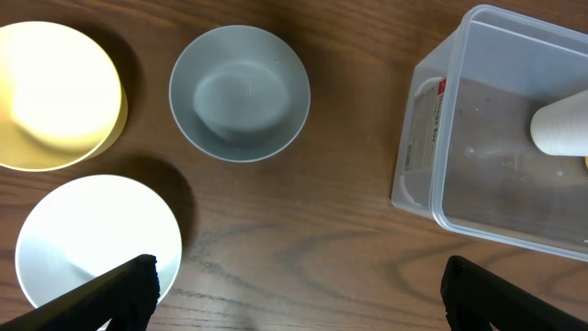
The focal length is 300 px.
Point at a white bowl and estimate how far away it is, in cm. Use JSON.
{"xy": [101, 222], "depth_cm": 27.2}
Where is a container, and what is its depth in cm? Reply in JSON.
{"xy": [501, 192], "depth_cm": 33.9}
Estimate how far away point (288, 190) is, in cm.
30.3
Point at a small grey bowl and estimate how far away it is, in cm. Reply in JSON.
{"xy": [240, 85], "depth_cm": 30.0}
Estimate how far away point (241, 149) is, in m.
0.295
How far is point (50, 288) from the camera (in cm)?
24.0
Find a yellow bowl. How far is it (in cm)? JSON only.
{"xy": [62, 93], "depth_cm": 27.4}
